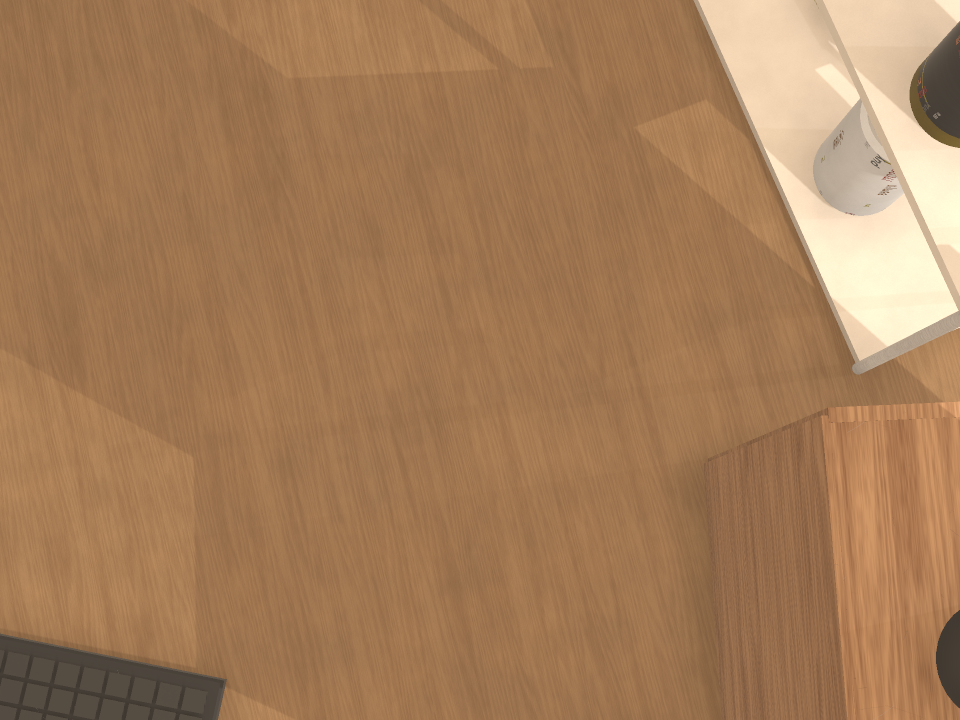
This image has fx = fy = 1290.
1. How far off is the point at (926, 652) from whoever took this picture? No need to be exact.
~630 millimeters
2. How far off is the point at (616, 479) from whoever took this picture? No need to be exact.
~982 millimeters
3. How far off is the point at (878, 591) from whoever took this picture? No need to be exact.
~635 millimeters
